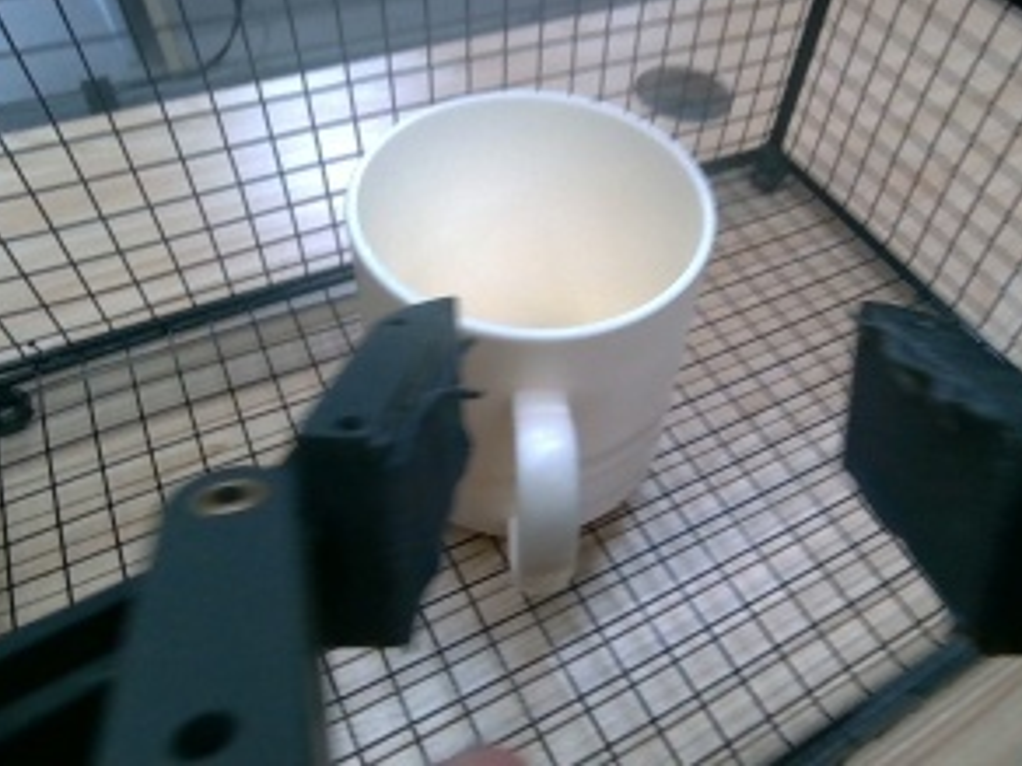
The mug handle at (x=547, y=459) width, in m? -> roughly 0.01 m
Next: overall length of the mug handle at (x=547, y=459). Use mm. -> Estimated 44 mm.
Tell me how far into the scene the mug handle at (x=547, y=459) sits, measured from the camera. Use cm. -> Close to 14 cm.
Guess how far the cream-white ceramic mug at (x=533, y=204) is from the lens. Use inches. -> The cream-white ceramic mug at (x=533, y=204) sits about 8 in away.
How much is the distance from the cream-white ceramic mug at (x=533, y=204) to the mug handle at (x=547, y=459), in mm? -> The distance is about 90 mm.
